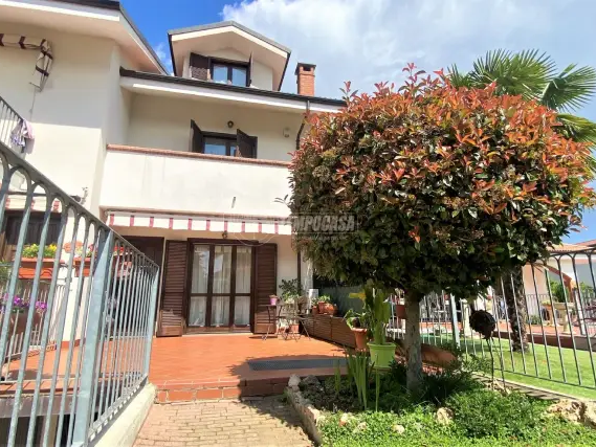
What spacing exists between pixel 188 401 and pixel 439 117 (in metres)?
6.10

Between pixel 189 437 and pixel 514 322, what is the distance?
837cm

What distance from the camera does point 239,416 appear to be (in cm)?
540

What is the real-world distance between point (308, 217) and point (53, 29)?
13.6m

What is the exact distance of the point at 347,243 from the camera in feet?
15.6

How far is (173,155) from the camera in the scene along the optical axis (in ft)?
41.4

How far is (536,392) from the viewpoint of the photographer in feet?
17.4

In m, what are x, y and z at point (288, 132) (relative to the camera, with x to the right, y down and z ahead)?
(-0.46, -4.29, 15.99)

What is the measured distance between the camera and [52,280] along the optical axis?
2.32 metres

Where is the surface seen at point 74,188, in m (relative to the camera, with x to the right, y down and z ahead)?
(-7.36, -1.14, 11.03)

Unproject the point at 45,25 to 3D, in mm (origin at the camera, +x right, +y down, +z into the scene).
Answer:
(-9229, -7228, 12208)

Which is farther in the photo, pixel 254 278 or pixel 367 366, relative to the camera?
pixel 254 278

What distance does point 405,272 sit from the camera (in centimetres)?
464

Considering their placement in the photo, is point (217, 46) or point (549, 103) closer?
point (549, 103)

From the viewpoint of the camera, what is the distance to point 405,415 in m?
4.49

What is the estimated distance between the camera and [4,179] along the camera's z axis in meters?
1.69

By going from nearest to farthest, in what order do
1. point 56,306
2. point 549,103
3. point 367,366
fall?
point 367,366, point 56,306, point 549,103

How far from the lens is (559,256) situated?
5197 mm

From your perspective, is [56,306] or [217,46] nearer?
[56,306]

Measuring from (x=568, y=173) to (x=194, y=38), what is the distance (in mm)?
16386

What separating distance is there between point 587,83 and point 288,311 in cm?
1207

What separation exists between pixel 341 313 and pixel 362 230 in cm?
841

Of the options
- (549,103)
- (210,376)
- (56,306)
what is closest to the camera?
(210,376)
